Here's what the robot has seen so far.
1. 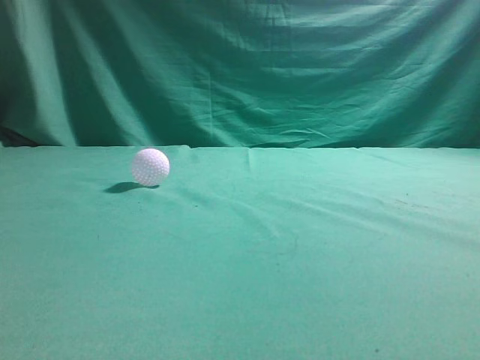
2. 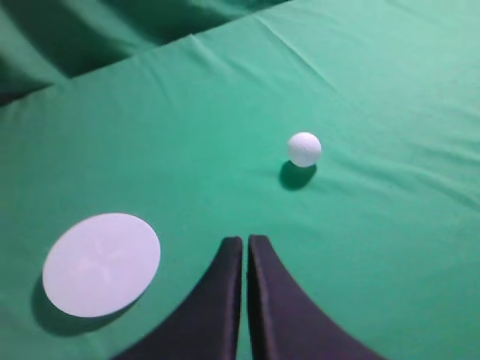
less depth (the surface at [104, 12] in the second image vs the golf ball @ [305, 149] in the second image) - The golf ball @ [305, 149] in the second image
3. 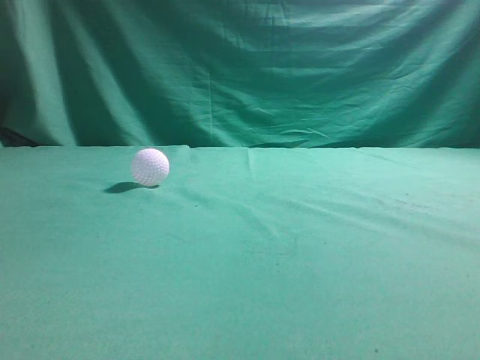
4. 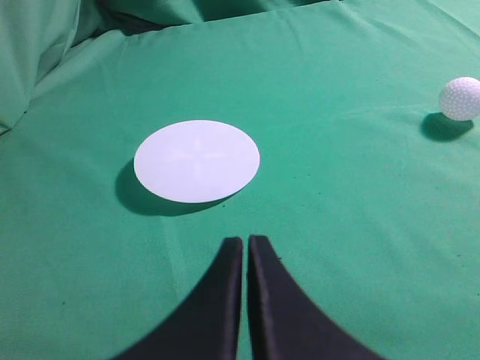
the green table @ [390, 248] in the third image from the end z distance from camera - 35.9 centimetres
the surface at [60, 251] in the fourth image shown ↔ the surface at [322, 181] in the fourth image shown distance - 22.1 centimetres
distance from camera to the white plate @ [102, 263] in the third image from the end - 39.0 centimetres
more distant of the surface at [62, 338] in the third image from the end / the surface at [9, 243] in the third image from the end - The surface at [9, 243] in the third image from the end
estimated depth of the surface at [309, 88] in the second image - 54.8 centimetres
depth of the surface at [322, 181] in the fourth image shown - 31.7 centimetres
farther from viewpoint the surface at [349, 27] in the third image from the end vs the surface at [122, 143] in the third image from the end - The surface at [349, 27] in the third image from the end
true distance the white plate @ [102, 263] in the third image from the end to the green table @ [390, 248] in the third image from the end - 29.2 centimetres
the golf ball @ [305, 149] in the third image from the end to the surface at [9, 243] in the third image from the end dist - 36.2 centimetres
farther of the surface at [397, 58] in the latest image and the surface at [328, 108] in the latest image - The surface at [397, 58] in the latest image
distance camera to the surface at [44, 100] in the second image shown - 63.9 centimetres
